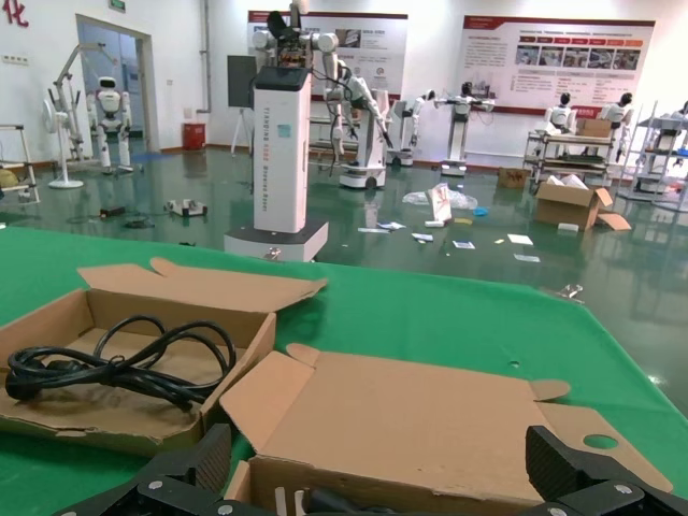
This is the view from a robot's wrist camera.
Input: If I'm looking through this camera, how far away is the lid near 430,410? No need to be exact. Tell me briefly.
Output: Estimated at 0.4 m.
Input: If I'm looking through this camera, how far away is the spot at pixel 367,421? No need to be exact. Tell me briefly.
Output: Estimated at 0.4 m.
Input: If I'm looking through this camera, how far away is the spot at pixel 280,232? No need to be exact. Tell me briefly.
Output: Estimated at 2.7 m.
Input: If I'm looking through this camera, how far away is the spot at pixel 383,483? No need to be exact. Tell me briefly.
Output: Estimated at 0.3 m.
Input: If I'm looking through this camera, how far away is the spot at pixel 627,237? No need to be exact. Tell me briefly.
Output: Estimated at 4.2 m.
